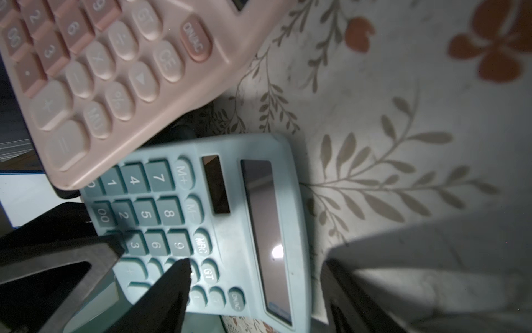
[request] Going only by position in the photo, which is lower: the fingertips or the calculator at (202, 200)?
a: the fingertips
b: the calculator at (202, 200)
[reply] a
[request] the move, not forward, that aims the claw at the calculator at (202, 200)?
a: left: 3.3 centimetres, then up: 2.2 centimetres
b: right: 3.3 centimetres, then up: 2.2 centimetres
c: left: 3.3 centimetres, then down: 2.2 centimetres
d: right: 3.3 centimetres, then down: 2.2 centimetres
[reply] a
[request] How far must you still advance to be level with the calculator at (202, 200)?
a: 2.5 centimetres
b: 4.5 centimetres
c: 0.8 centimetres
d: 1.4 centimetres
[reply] a
